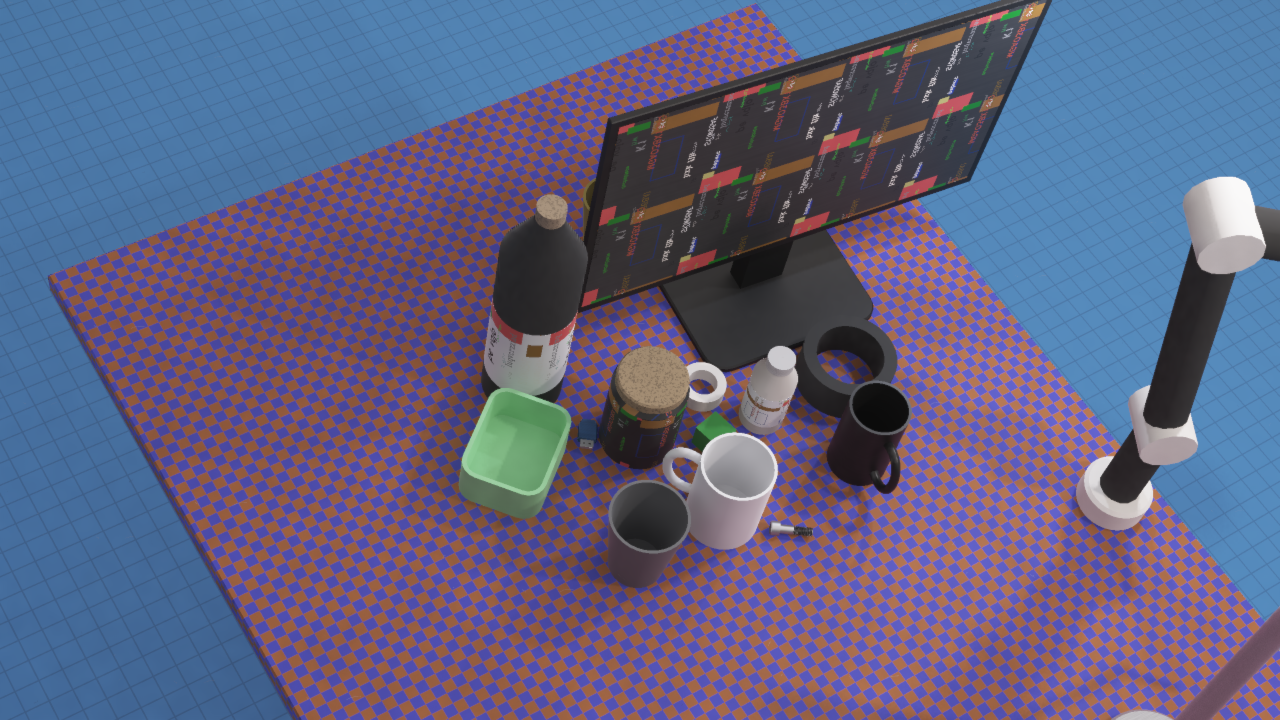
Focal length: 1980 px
the depth at the monitor at (793, 176)?
=> approximately 2.07 meters
the depth at the cup at (645, 528)?
=> approximately 2.04 meters
the depth at the jar at (644, 407)?
=> approximately 2.00 meters
the depth at point (848, 41)?
=> approximately 3.48 meters
the depth at point (189, 604)?
=> approximately 2.72 meters
the depth at point (816, 158)?
=> approximately 2.06 meters
What is the distance between the camera and point (806, 389)?
=> approximately 2.17 meters
